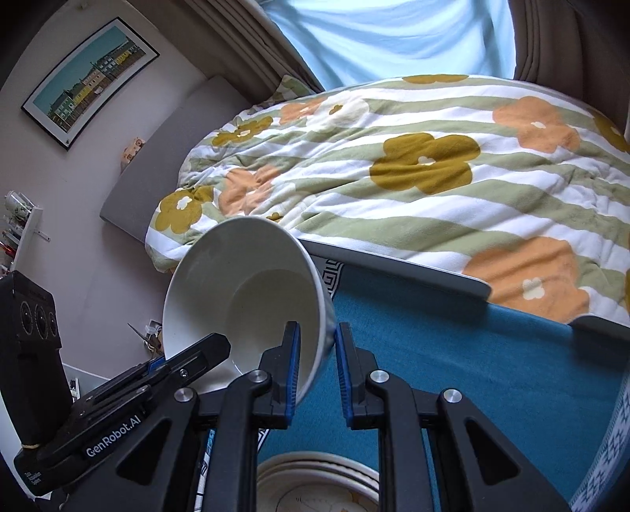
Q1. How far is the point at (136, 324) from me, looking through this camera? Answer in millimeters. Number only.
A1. 1093

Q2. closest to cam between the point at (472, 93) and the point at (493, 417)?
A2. point at (493, 417)

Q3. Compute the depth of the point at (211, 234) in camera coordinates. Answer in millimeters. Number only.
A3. 137

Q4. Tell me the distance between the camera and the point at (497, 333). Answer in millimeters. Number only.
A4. 174

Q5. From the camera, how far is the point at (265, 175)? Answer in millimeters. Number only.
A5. 827

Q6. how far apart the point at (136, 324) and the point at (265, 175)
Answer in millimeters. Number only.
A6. 1115

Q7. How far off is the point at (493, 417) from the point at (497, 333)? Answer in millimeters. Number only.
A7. 81

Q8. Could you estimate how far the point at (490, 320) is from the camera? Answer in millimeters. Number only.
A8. 182

